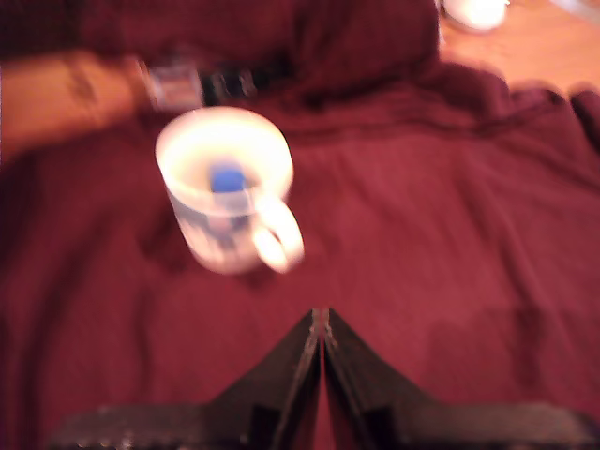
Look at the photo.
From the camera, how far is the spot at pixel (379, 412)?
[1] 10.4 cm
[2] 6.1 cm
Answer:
[2] 6.1 cm
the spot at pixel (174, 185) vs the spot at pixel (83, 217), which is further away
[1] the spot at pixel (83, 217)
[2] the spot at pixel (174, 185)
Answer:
[1] the spot at pixel (83, 217)
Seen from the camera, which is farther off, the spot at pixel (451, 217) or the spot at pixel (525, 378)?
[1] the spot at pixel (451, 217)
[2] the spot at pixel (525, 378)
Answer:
[1] the spot at pixel (451, 217)
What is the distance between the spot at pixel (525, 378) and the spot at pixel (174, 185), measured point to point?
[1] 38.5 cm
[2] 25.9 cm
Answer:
[2] 25.9 cm
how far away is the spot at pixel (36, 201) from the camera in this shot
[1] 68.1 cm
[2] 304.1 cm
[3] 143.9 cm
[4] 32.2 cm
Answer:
[4] 32.2 cm
